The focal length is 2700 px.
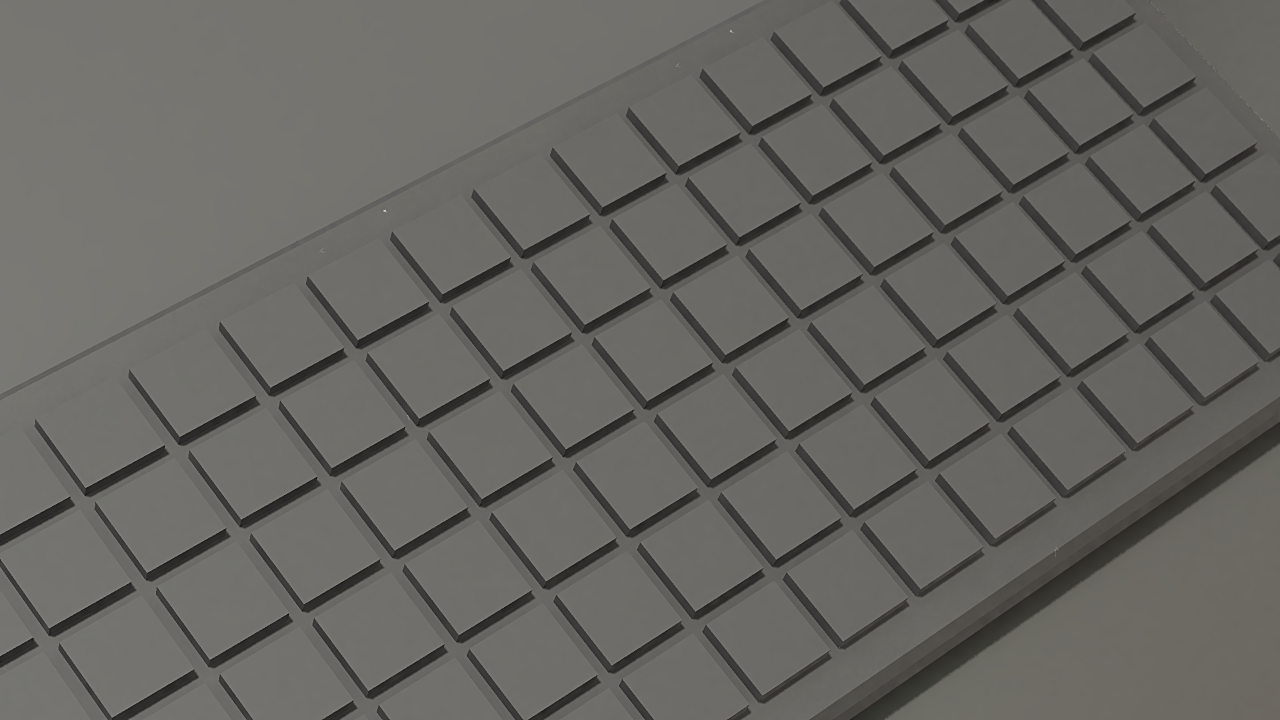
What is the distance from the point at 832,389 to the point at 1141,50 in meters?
0.11

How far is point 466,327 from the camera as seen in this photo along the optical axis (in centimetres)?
49.5

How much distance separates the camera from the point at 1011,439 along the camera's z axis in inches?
20.08

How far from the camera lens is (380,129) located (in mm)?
533

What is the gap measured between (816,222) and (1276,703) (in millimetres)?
126

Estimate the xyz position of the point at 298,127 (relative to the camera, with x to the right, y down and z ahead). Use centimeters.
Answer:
(-6.7, -4.6, 52.9)

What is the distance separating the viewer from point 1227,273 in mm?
541

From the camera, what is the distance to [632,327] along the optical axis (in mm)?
501

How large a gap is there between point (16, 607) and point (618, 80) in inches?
6.37

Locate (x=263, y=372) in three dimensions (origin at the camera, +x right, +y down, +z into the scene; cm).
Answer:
(-6.7, 0.2, 48.0)

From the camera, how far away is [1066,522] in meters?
0.50

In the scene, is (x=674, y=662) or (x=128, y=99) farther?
(x=128, y=99)

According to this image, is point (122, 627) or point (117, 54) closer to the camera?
point (122, 627)

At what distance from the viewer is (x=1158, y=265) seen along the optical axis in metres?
0.54

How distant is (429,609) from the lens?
0.47 meters

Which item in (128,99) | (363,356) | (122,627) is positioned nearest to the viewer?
(122,627)

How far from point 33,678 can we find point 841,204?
0.18 metres

